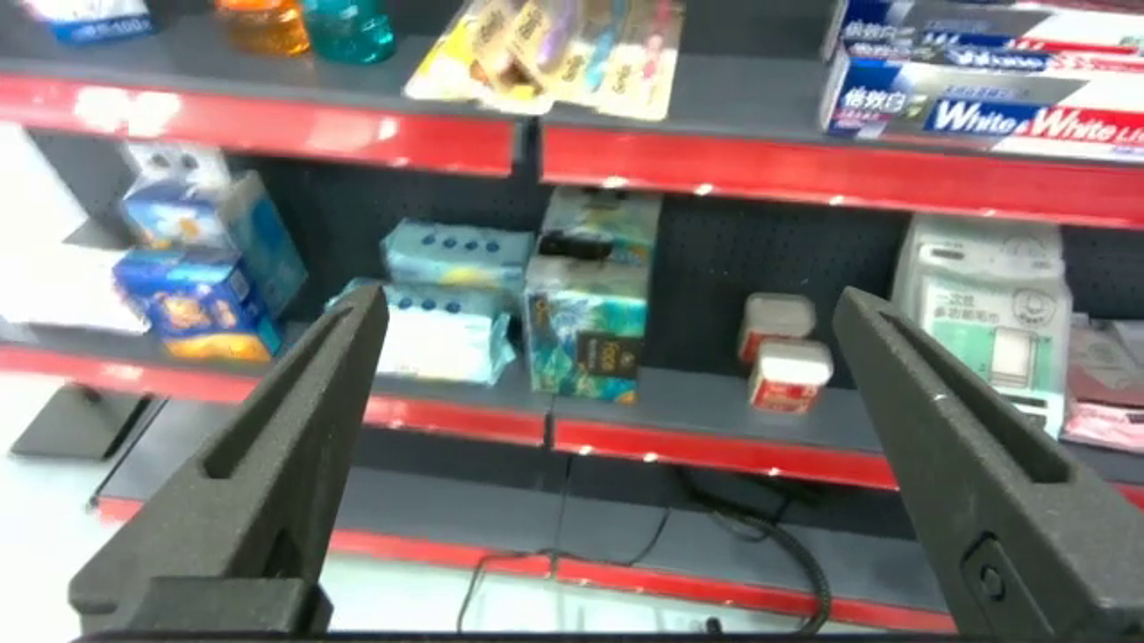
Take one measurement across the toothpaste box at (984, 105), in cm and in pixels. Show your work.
Real size ≈ 6.6 cm
Edges: (981, 149), (988, 49)
Apparent size = √((988 - 981)² + (149 - 49)²) = 100 px
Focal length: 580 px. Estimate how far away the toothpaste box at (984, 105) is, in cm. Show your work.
Depth = focal length × real size / apparent size = 580 × 6.6 / 100 = 38.3 cm
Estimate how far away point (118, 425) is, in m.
1.198
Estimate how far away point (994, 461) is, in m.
0.080
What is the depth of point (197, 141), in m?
0.479
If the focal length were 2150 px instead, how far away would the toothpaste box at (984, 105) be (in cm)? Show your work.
Depth = focal length × real size / apparent size = 2150 × 6.6 / 100 = 141.9 cm
